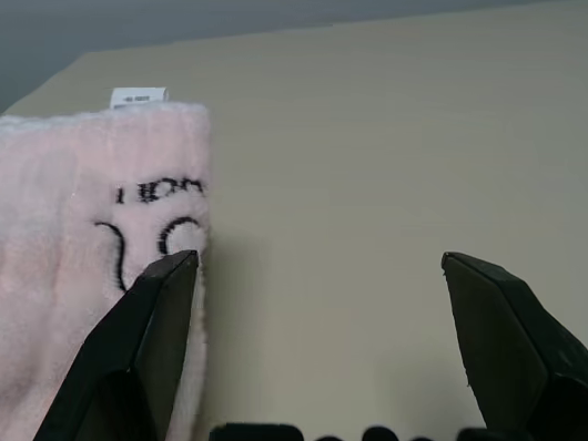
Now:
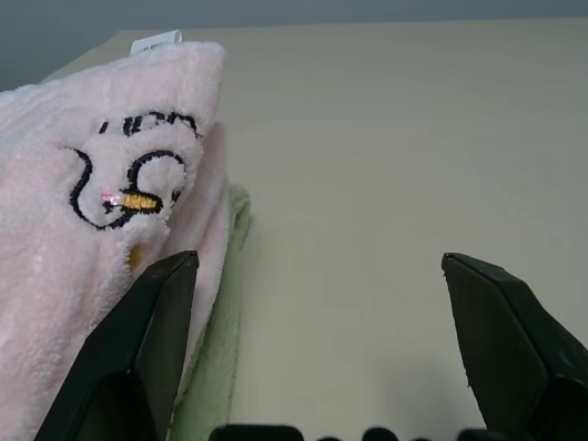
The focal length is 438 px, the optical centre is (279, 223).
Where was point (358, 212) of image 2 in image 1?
[323, 231]
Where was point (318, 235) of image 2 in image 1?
[283, 260]
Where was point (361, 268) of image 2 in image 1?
[324, 292]
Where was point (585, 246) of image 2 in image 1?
[544, 248]
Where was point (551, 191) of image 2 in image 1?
[513, 192]
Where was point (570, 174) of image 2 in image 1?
[531, 172]
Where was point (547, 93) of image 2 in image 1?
[510, 88]
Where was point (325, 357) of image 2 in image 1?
[287, 389]
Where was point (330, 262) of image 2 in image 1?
[293, 287]
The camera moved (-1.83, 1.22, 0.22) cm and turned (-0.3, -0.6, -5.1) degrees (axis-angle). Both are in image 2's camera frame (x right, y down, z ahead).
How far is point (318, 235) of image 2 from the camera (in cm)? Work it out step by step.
Match in image 1: (283, 260)
Lens distortion: small
Corrected for the turn = (283, 260) rotated by (0.3, 0.6, 5.1) degrees = (284, 258)
Disparity in x = 284 - 318 = -34 px
Pixels from centre = 284 - 279 = 5 px
Depth = (focal length * move right - pixels from centre * move ahead) / disparity = (438 * (-1.83) - 5 * 0.22) / (-34) = (-801.54 - 1.1) / (-34) = -802.64 / (-34) = 23.6 cm
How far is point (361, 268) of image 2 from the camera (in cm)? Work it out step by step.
Match in image 1: (324, 292)
Lens distortion: small
Corrected for the turn = (324, 292) rotated by (0.3, 0.6, 5.1) degrees = (322, 294)
Disparity in x = 322 - 361 = -39 px
Pixels from centre = 322 - 279 = 43 px
Depth = (focal length * move right - pixels from centre * move ahead) / disparity = (438 * (-1.83) - 43 * 0.22) / (-39) = (-801.54 - 9.46) / (-39) = -811 / (-39) = 20.8 cm
